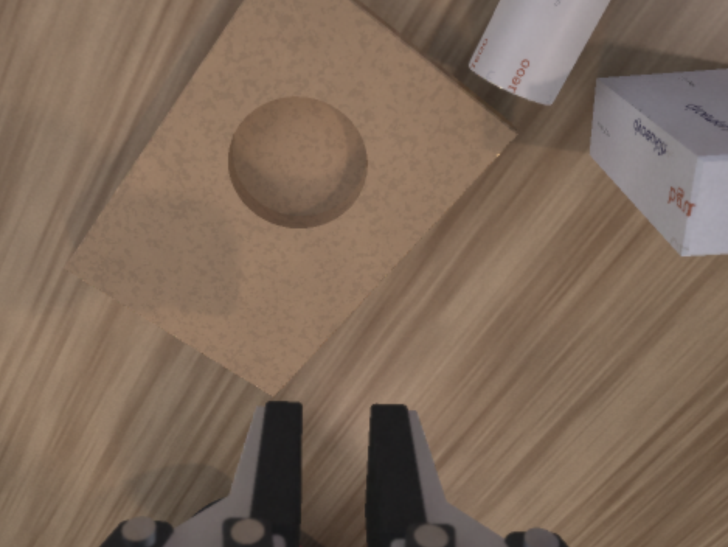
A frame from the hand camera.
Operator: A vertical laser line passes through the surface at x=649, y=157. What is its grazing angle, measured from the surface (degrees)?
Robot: About 0°
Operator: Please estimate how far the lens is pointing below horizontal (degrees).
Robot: About 61°
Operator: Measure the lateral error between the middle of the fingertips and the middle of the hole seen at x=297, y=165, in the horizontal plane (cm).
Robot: About 3.7 cm
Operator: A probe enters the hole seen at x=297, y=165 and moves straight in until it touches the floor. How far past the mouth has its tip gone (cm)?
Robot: About 0.8 cm
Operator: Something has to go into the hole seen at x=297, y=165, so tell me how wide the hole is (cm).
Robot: About 3.5 cm
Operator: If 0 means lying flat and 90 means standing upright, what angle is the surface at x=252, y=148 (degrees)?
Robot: About 0°
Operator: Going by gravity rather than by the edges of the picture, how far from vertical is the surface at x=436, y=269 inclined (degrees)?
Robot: About 90°
